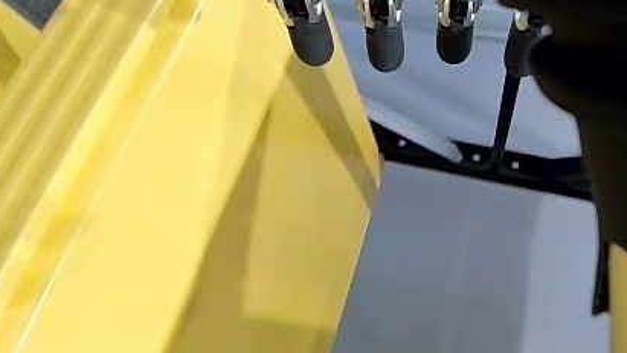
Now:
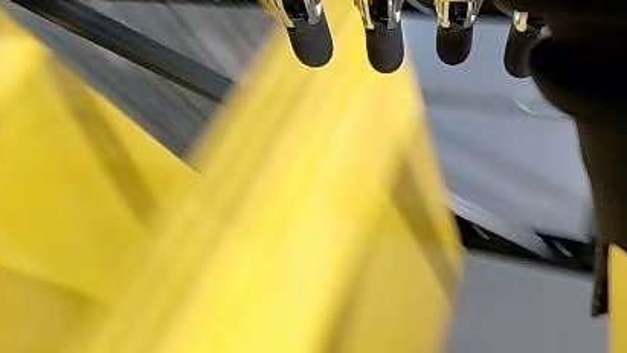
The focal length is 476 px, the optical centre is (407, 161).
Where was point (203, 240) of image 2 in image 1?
[53, 85]
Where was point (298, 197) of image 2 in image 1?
[170, 45]
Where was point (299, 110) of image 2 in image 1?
out of view
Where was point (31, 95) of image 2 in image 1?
out of view
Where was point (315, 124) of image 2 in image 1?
out of view
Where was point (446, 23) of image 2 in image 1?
on the gripper
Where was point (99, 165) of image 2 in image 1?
out of view
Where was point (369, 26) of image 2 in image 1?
on the gripper
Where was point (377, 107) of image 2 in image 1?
out of view
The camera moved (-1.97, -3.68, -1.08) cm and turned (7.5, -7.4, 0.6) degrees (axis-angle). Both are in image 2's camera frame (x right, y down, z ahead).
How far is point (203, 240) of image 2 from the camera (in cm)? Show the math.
Match in image 1: (53, 85)
Lens distortion: small
Without the rotation = (53, 85) rotated by (-7.5, 7.4, -0.6) degrees = (143, 155)
Disparity in y = 155 - 240 = -85 px
Pixels from centre = 155 - 161 = -6 px
Depth = (focal length × move down - pixels from centre × move ahead) / disparity = (476 × (-3.68) - (-6) × (-1.08)) / (-85) = (-1751.68 - 6.48) / (-85) = -1758.16 / (-85) = 20.7 cm
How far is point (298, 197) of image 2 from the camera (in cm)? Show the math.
Match in image 1: (170, 45)
Lens distortion: small
Without the rotation = (170, 45) rotated by (-7.5, 7.4, -0.6) degrees = (246, 116)
Disparity in y = 116 - 197 = -81 px
Pixels from centre = 116 - 161 = -45 px
Depth = (focal length × move down - pixels from centre × move ahead) / disparity = (476 × (-3.68) - (-45) × (-1.08)) / (-81) = (-1751.68 - 48.6) / (-81) = -1800.28 / (-81) = 22.2 cm
